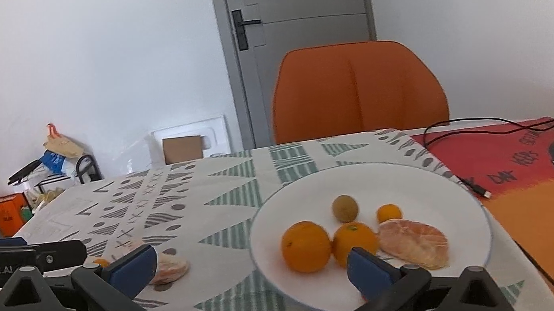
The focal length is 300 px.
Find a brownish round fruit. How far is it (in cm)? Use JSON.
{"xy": [344, 205], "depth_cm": 27.5}
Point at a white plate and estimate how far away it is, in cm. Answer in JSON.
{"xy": [426, 196], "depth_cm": 25.6}
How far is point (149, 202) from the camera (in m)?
0.411
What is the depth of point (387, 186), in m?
0.289
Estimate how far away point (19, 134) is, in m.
1.734
